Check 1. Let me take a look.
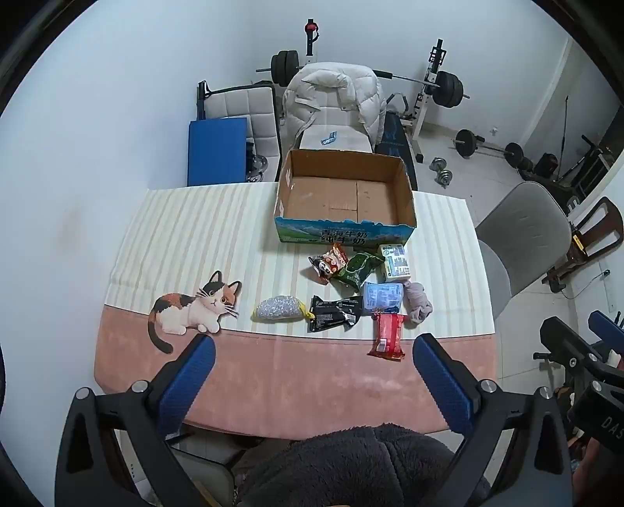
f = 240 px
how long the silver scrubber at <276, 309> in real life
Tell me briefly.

Roughly 0.117m.

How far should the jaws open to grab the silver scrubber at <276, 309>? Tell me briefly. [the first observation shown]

0.057m or so.

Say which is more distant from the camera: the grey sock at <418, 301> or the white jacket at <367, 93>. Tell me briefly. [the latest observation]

The white jacket.

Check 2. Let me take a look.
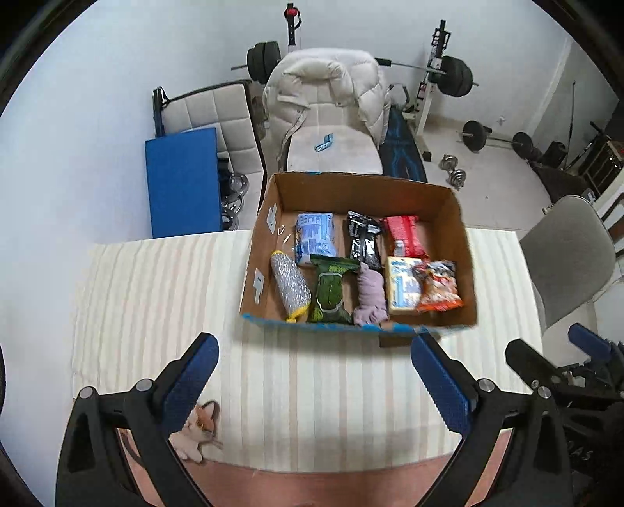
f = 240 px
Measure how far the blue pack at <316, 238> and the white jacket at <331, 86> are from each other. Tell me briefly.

0.921m

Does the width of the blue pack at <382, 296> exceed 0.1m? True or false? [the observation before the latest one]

False.

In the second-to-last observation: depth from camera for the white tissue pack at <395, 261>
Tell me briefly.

Roughly 0.557m from the viewpoint.

